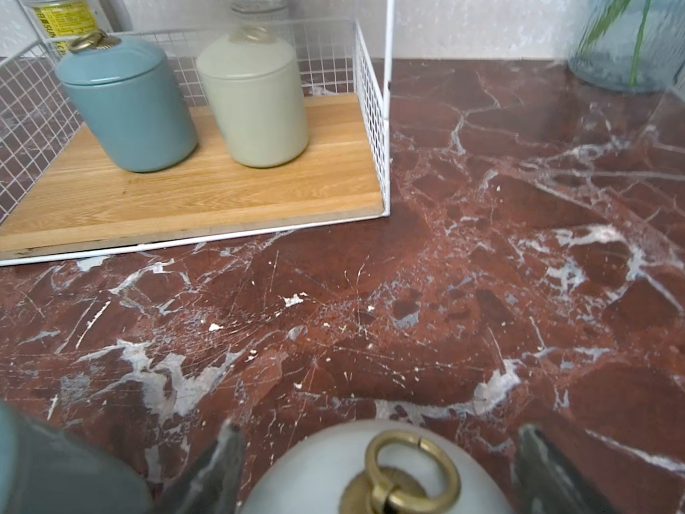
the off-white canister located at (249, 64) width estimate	0.071 meters
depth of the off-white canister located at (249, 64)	0.241 meters
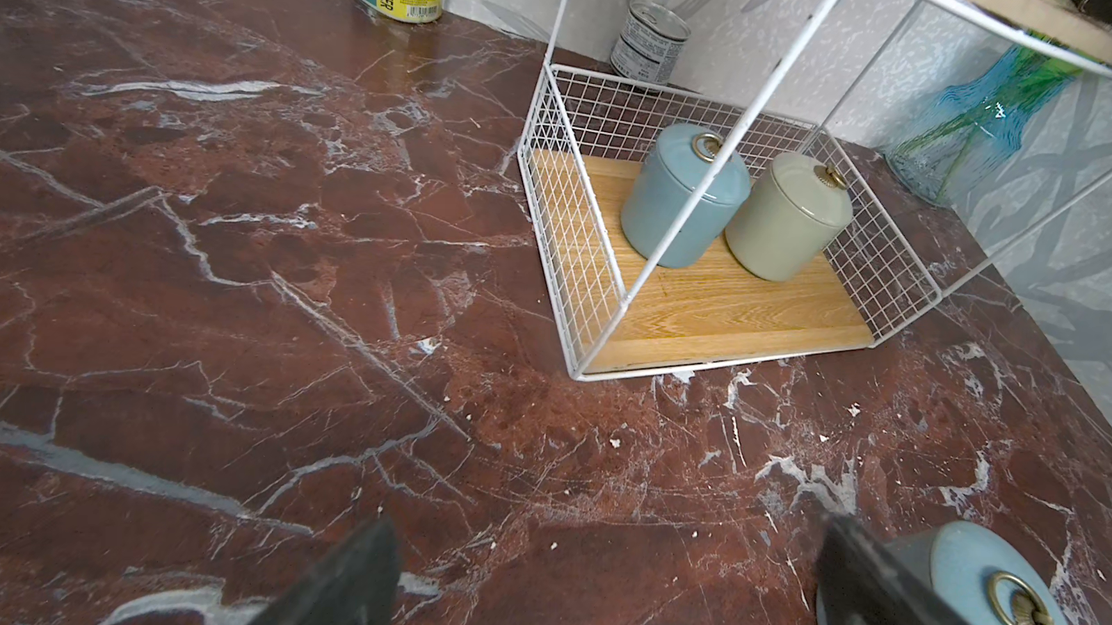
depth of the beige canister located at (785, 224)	0.356 meters
